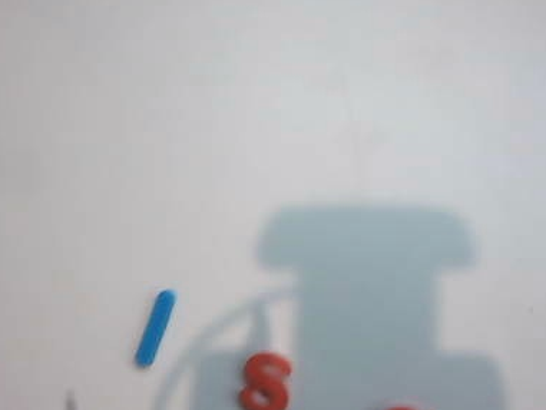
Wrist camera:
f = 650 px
Depth to the spot at (244,404), please. No need to be exact. Don't use digits. Twenty-seven centimetres.
How far is it from the spot at (182,291) over to the spot at (234,297)? No need to be exact. Don't use digits. Two centimetres.
What's the distance from my viewpoint to the spot at (404,91)? No need to be exact. Don't use digits. Thirty centimetres.
What's the distance from my viewpoint to the spot at (412,22)? No need to be exact. Don't use digits. Thirty-one centimetres.
Is the spot at (182,291) less than 20 centimetres from the camera? Return a boolean. False
What is the distance between the camera and the spot at (96,347)? No need to be exact. Don't use digits. Twenty-eight centimetres.
What's the z-distance of the spot at (50,334) from the camera? No need to be exact. Don't use digits. Twenty-eight centimetres.
